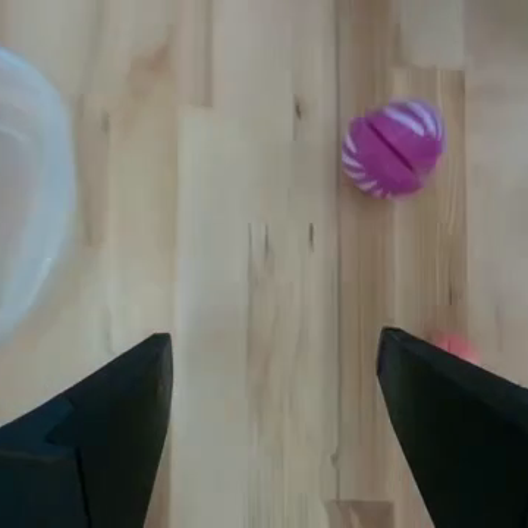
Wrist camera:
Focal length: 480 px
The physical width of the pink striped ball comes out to 5.1 cm.
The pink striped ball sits 24.7 cm from the camera.
